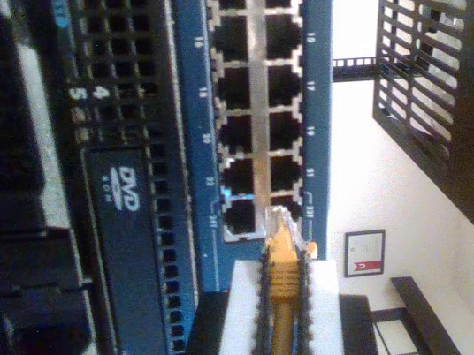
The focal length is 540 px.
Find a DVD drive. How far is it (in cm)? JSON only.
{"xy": [133, 237], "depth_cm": 15.6}
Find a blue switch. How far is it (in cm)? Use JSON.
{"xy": [313, 79], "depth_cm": 16.1}
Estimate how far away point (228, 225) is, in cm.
17.5
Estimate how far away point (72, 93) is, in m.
0.137
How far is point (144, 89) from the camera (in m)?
0.143
